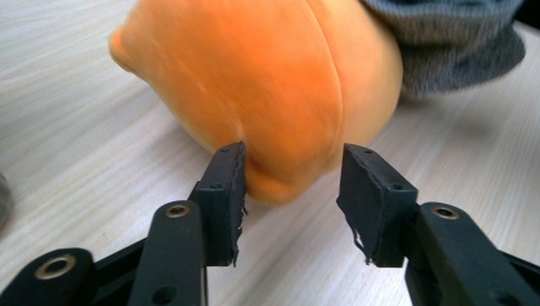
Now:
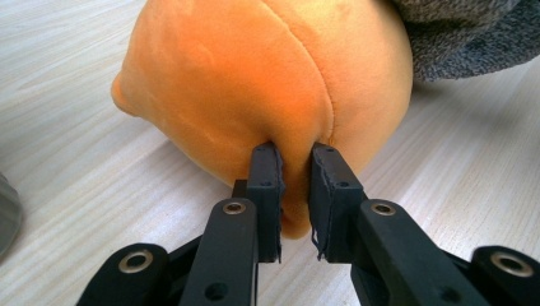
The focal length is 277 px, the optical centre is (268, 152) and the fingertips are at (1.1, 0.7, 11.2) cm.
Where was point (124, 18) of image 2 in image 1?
[111, 13]
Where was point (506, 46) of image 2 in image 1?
[485, 66]
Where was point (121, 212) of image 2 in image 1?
[113, 198]
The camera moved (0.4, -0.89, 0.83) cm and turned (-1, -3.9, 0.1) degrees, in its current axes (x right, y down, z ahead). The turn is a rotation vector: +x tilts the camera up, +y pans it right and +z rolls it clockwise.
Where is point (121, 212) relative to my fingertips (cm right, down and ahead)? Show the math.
Same point in image 1: (113, 198)
Lens distortion: small
Corrected for the turn = (113, 198) rotated by (1, 3.9, -0.1) degrees = (137, 192)
Parallax in y = 192 - 212 = -20 px
Pixels from centre = 192 - 152 = 40 px
Depth = (focal length * move down - pixels from centre * move ahead) / parallax = (277 * (-0.89) - 40 * 0.83) / (-20) = (-246.53 - 33.2) / (-20) = -279.73 / (-20) = 14.0 cm
Right of the camera = (x - centre x) * depth / focal length = (121 - 268) * 14.0 / 277 = -7.4 cm
Down from the camera = (y - centre y) * depth / focal length = (212 - 152) * 14.0 / 277 = 3.0 cm
From the fingertips = (right, down, depth) - fingertips = (-7.4, 3.0, 14.0) - (1.1, 0.7, 11.2) = (-8.5, 2.3, 2.8) cm
Between the fingers? no
